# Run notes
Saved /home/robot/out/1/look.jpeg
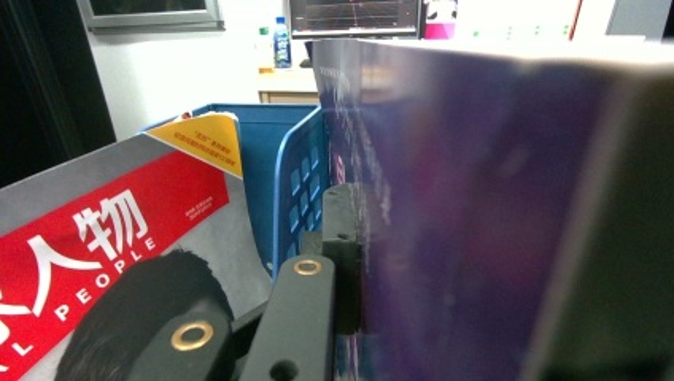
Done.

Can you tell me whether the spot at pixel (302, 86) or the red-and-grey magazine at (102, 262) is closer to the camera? The red-and-grey magazine at (102, 262)
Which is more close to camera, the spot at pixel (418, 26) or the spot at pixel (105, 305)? The spot at pixel (105, 305)
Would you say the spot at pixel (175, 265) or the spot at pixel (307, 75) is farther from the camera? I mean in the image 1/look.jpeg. The spot at pixel (307, 75)
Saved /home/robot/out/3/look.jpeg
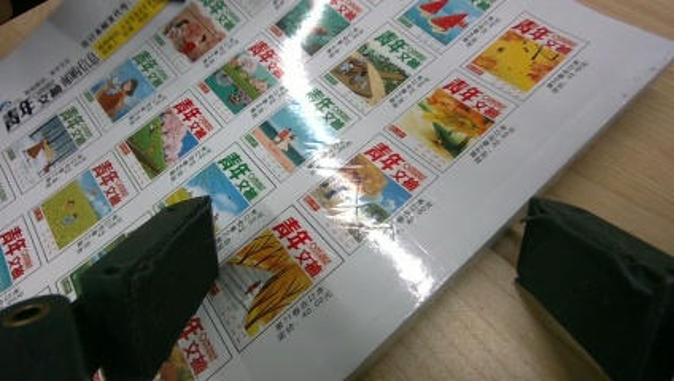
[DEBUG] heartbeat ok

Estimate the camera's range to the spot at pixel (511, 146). Roughly 4.0 in
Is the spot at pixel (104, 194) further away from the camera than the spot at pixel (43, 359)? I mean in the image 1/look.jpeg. Yes
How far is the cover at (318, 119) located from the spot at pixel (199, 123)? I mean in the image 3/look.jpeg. Roughly 1.8 in
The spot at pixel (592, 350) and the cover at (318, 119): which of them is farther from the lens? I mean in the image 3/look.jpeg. The cover at (318, 119)
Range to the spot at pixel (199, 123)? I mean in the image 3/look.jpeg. Roughly 5.1 in
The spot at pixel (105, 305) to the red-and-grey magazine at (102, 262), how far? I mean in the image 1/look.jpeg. Roughly 0.8 in
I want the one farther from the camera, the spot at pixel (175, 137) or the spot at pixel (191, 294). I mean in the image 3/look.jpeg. The spot at pixel (175, 137)
